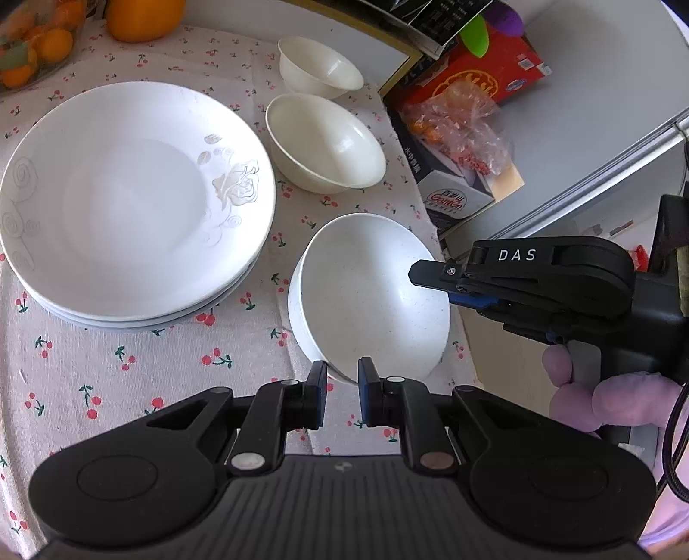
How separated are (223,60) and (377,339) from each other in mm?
336

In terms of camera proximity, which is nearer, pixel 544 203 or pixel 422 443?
pixel 422 443

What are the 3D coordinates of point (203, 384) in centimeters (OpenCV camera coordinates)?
(-7.6, 5.1, 16.0)

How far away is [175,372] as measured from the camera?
0.154 m

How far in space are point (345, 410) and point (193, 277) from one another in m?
0.125

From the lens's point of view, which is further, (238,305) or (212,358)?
(238,305)

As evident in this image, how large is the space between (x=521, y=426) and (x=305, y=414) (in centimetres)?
6.7

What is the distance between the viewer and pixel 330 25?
34.3 centimetres

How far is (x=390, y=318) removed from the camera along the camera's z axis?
20.6 centimetres

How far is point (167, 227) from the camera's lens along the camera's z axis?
173 mm

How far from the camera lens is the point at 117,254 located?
15.2 cm

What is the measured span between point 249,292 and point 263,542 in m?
0.172

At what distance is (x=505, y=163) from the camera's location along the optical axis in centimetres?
59.2

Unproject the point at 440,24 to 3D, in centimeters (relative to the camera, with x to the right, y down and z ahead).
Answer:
(14.0, -38.2, 32.1)

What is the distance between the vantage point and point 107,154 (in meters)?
0.159

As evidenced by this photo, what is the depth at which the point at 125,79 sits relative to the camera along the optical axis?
193 mm

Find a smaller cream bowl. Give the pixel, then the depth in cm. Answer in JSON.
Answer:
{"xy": [319, 65], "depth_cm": 32.7}

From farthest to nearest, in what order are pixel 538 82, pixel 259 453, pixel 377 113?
pixel 538 82 > pixel 377 113 > pixel 259 453
